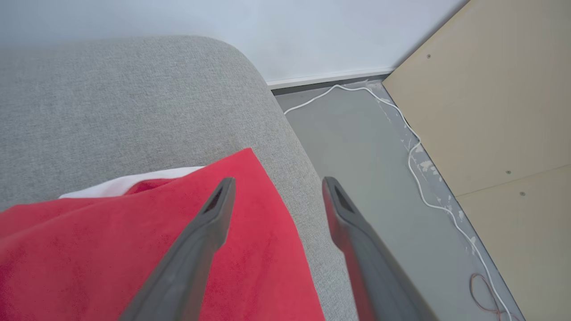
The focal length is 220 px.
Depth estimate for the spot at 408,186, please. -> Depth: 764 millimetres.
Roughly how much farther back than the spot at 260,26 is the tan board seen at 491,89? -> The tan board seen at 491,89 is 184 millimetres farther back.
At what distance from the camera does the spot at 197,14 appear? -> Maybe 372 millimetres.
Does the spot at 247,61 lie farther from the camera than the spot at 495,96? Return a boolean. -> False
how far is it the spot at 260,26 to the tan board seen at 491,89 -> Just about 700 millimetres.
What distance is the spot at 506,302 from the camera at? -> 713 millimetres from the camera.
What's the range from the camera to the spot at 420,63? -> Close to 794 millimetres.
